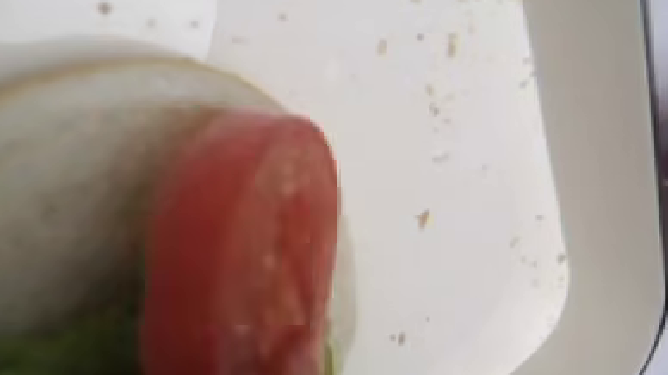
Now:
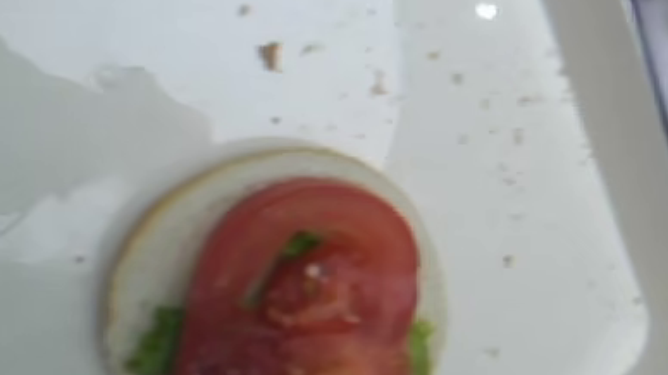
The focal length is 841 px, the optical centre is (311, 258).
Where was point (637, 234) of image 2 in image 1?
[577, 178]
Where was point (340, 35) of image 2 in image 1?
out of view
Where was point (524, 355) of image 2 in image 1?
[436, 336]
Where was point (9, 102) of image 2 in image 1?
out of view
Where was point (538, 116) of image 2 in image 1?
[476, 17]
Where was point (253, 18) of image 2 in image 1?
out of view
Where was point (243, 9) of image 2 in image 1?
out of view
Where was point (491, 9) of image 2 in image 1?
out of view
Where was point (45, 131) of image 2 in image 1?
out of view
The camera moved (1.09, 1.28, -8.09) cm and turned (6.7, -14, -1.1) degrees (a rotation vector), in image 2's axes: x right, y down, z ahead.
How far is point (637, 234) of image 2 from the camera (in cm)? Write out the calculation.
Match in image 1: (577, 178)
Lens distortion: small
With the camera's turn undone = (577, 178) rotated by (-6.7, 14, 1.1) degrees = (827, 281)
Disparity in x = 827 - 637 = 190 px
Pixels from centre = 827 - 311 = 516 px
Depth = (focal length * move right - pixels from centre * move ahead) / disparity = (841 * 1.09 - 516 * (-8.09)) / 190 = (916.69 - (-4174.44)) / 190 = 5091.13 / 190 = 26.8 cm
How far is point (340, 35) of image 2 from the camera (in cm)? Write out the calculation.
Match in image 1: out of view, so can't triangulate
Depth by eye: about 21.7 cm
